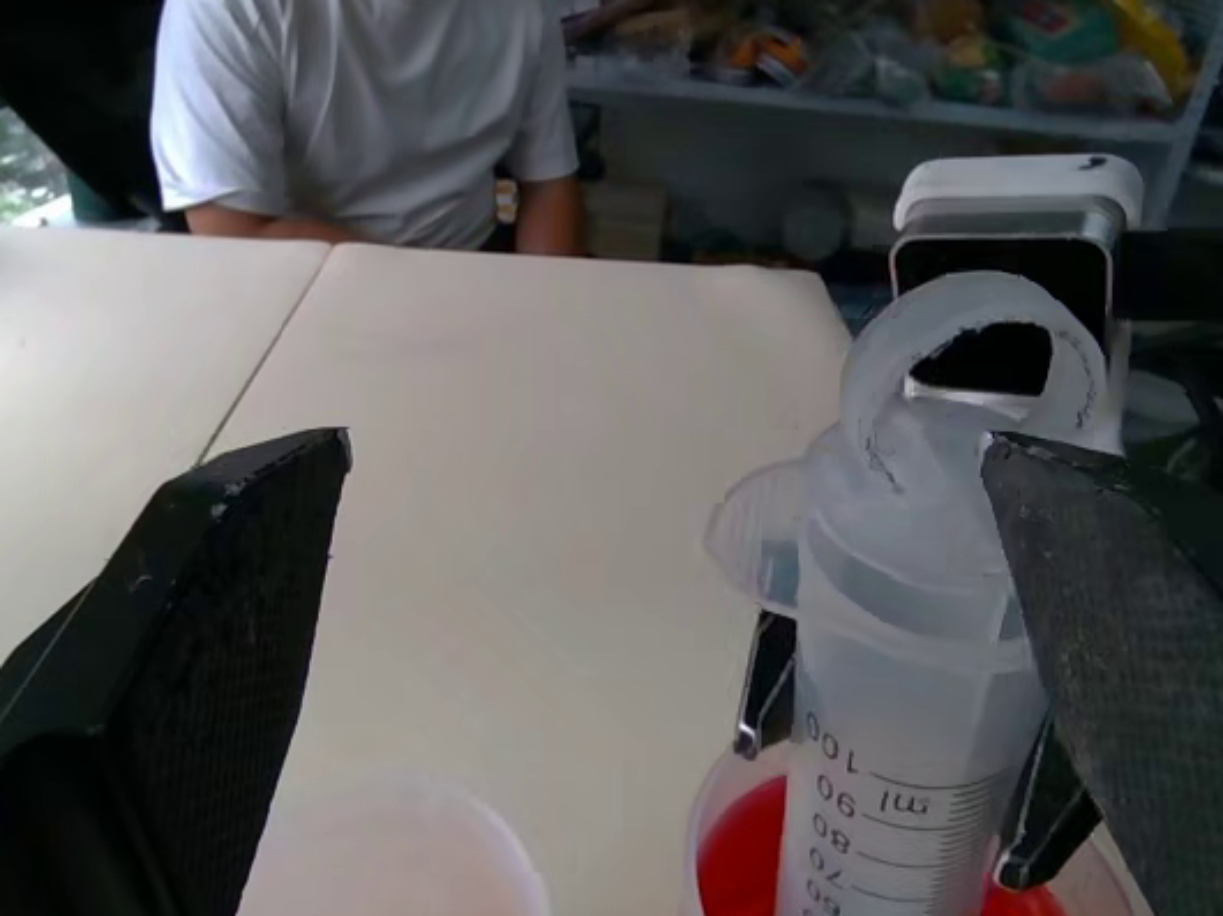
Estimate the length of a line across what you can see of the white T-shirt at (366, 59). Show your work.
Actual span: about 43.8 cm
Endpoints: (163, 28), (564, 91)
Apparent span = sqrt((564 - 163)^2 + (91 - 28)^2) = 406 px
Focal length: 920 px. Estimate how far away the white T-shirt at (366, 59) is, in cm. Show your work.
Distance = focal length * actual span / apparent span = 920 * 43.8 / 406 = 99.3 cm
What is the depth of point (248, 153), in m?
0.914
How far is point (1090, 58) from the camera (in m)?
1.389
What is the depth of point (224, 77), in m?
0.890
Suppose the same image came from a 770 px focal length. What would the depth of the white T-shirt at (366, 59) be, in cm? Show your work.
Distance = focal length * actual span / apparent span = 770 * 43.8 / 406 = 83.1 cm
